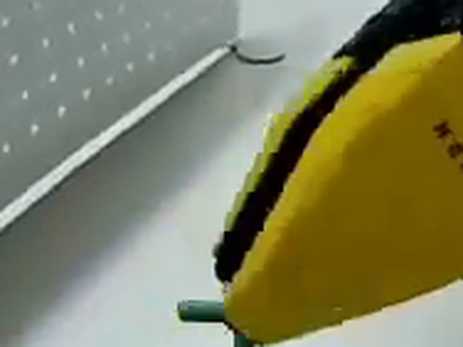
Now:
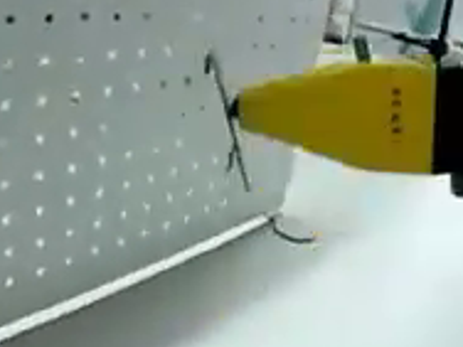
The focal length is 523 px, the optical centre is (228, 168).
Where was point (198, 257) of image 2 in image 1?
[161, 106]
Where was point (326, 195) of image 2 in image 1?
[283, 9]
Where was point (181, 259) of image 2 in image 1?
[142, 114]
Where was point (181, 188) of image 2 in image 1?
[115, 32]
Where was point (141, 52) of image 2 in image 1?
out of view
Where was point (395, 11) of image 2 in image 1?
out of view
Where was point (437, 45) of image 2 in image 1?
out of view
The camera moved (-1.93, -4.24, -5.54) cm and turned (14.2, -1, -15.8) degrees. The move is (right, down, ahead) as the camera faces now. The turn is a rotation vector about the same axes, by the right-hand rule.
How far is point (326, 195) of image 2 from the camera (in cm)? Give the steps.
Same point in image 1: (283, 9)
Lens distortion: too large to triangulate
Depth by eye ≈ 68.6 cm
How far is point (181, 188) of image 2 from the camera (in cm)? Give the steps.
Same point in image 1: (115, 32)
Lens distortion: too large to triangulate
Depth by eye ≈ 44.8 cm
